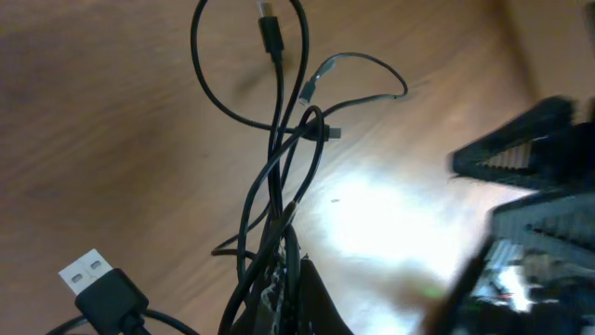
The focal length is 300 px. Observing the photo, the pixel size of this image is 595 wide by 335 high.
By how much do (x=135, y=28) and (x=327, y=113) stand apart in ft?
0.733

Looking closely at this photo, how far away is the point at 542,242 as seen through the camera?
14.4cm

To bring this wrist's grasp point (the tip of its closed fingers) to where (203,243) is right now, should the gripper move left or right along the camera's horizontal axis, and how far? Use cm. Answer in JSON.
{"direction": "left", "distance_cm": 9.2}

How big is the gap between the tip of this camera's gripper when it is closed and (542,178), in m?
0.197

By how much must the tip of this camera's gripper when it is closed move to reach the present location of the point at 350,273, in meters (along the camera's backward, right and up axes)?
(-0.296, 0.070, -0.103)

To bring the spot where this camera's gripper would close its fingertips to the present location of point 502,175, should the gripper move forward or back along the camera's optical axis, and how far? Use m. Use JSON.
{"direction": "forward", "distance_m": 0.110}

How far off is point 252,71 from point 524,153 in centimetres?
26.0

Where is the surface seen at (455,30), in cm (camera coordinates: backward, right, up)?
(-54.4, 28.6, 25.0)

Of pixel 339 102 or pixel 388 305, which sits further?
pixel 388 305

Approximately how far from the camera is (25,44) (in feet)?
0.769

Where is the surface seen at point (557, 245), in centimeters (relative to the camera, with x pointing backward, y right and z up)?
(-14.2, 12.3, -3.7)

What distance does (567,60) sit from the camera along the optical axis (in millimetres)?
639

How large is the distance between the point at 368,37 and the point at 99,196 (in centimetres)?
38.3

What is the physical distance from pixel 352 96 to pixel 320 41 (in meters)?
0.082

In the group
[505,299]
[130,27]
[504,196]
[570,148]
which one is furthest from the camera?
[504,196]

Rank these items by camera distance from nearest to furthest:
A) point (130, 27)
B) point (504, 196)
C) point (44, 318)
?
1. point (44, 318)
2. point (130, 27)
3. point (504, 196)

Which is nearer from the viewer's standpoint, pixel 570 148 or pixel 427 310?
pixel 570 148

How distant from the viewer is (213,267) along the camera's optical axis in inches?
11.83

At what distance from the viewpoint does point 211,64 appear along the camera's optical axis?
31.0 centimetres

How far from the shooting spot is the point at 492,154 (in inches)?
7.98

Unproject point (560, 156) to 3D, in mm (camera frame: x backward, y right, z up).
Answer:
(-193, 170, 7)

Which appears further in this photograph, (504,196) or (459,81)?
(504,196)

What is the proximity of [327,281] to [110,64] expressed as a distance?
325 millimetres

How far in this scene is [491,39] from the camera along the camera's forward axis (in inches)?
24.04

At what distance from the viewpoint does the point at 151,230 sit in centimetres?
27.3

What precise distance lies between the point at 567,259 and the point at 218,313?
0.921 ft

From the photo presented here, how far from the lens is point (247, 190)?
1.061 feet
